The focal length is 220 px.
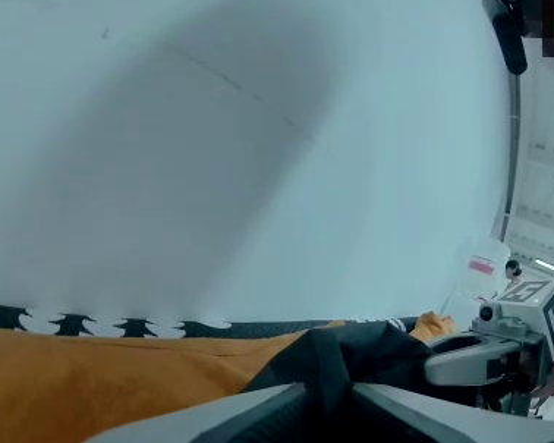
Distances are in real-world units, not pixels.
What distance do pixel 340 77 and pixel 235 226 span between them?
273 mm

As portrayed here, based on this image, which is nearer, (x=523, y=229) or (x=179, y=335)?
(x=179, y=335)

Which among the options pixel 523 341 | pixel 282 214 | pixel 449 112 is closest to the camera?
pixel 523 341

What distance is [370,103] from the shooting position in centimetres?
36.7

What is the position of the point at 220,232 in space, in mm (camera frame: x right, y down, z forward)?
(-69, 12, 276)

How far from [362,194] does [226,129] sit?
0.27 m

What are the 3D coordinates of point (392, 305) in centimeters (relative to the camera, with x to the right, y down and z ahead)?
(39.2, 28.1, 64.9)

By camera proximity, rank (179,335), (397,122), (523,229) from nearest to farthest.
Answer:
(179,335) < (397,122) < (523,229)

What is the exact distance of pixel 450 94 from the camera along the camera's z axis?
543mm

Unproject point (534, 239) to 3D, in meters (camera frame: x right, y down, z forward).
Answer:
(5.267, -0.006, 2.750)

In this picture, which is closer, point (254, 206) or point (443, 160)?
point (254, 206)

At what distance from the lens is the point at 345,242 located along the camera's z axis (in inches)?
16.38

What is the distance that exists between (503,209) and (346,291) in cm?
405.1

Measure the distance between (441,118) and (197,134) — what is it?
662 millimetres

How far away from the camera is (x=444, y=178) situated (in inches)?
25.34

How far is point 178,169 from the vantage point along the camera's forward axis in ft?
0.77

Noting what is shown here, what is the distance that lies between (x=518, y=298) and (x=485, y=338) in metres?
0.07

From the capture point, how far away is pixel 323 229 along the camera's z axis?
374mm

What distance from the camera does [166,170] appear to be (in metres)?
0.23

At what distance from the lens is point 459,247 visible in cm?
103.4

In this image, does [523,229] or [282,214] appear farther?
[523,229]

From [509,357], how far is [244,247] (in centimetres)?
33.7

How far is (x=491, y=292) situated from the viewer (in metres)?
0.94
